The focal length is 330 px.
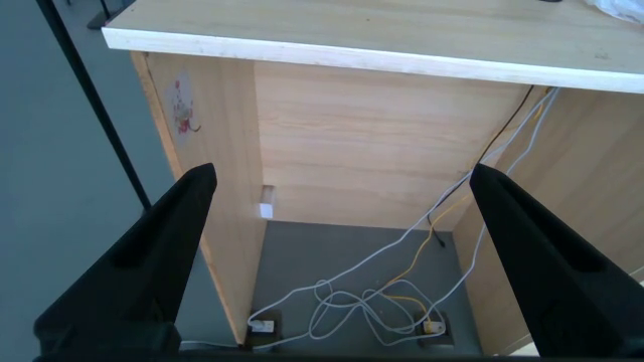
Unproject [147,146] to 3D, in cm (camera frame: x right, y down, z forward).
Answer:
(-76.7, -18.3, 145.5)

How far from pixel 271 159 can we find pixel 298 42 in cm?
88.1

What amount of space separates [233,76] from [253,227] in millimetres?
511

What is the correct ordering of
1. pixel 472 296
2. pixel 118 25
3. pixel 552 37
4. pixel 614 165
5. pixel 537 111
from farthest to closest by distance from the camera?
pixel 472 296
pixel 537 111
pixel 614 165
pixel 552 37
pixel 118 25

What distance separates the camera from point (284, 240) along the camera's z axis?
132.9 cm

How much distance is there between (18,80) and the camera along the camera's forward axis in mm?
1575

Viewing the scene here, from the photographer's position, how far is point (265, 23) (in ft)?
0.931

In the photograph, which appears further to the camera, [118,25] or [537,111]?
[537,111]

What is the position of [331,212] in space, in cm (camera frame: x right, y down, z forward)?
(3.1, 9.7, 133.5)

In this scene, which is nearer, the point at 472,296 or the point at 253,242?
the point at 253,242

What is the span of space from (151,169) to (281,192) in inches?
23.69

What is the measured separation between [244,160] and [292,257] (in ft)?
1.863

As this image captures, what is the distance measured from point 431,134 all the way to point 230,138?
0.624m

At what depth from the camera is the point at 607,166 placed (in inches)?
28.64

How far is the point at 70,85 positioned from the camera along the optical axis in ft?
5.197

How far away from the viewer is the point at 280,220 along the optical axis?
1384 millimetres

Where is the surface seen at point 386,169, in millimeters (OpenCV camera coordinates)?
(215, -64, 1149)

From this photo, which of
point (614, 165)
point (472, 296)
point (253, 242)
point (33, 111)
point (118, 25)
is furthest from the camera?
point (33, 111)

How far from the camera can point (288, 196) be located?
126.8 centimetres

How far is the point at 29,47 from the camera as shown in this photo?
65.74 inches

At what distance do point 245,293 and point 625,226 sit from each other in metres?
0.931

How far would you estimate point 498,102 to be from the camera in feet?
3.083

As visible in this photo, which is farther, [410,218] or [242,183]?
[410,218]
